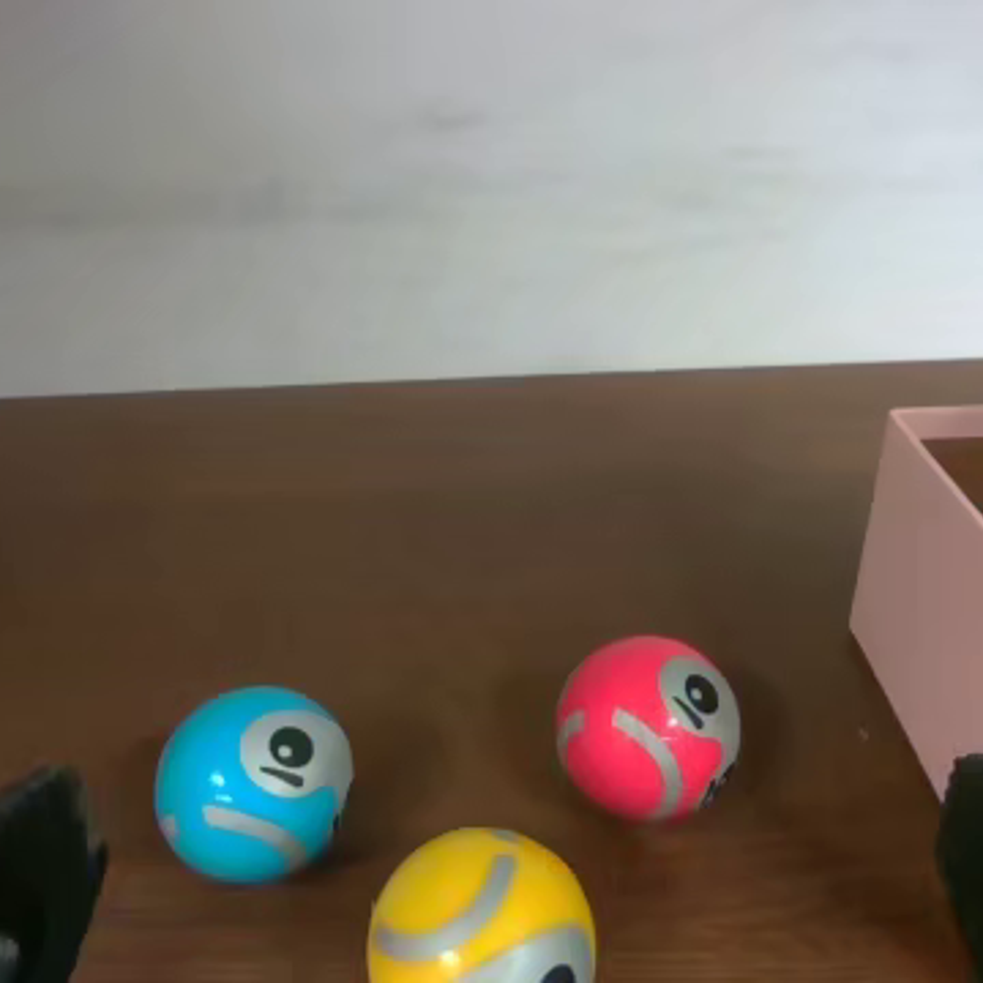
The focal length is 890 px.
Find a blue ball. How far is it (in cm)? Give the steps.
Position in the image: (255, 776)
Edges: (219, 880), (283, 688)
Span in the image = sqrt((283 - 219)^2 + (880 - 688)^2) = 202 px
Real span ≈ 5.7 cm
Distance from the camera = focal length * real span / span in the image = 890 * 5.7 / 202 = 25.1 cm
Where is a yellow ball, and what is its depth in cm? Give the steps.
Position in the image: (479, 913)
Edges: (375, 905), (588, 905)
Span in the image = 588 - 375 = 213 px
Real span ≈ 5.3 cm
Distance from the camera = focal length * real span / span in the image = 890 * 5.3 / 213 = 22.1 cm
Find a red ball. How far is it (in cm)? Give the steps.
Position in the image: (648, 722)
Edges: (648, 637), (648, 820)
Span in the image = 820 - 637 = 183 px
Real span ≈ 5.7 cm
Distance from the camera = focal length * real span / span in the image = 890 * 5.7 / 183 = 27.7 cm
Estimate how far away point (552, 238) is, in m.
0.577
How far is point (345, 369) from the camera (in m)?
0.622
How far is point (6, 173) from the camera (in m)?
0.551
